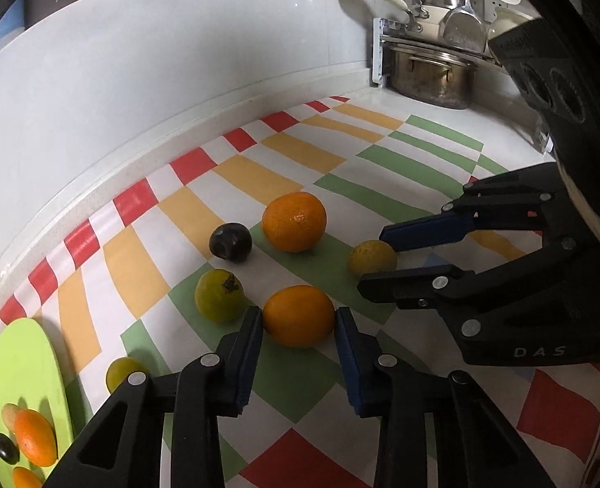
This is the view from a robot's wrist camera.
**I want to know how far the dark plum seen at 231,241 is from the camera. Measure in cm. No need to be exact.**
roughly 15cm

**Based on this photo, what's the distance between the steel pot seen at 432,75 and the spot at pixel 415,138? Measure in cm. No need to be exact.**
roughly 22cm

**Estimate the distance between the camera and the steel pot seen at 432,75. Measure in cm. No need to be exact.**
roughly 34cm

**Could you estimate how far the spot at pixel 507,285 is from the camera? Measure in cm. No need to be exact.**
roughly 6cm

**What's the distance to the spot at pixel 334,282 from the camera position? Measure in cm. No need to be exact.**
roughly 15cm

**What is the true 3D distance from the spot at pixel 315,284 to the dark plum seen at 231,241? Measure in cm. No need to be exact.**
roughly 6cm

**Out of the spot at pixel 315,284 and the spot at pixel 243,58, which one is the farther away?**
the spot at pixel 243,58

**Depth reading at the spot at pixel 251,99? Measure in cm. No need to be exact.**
roughly 28cm

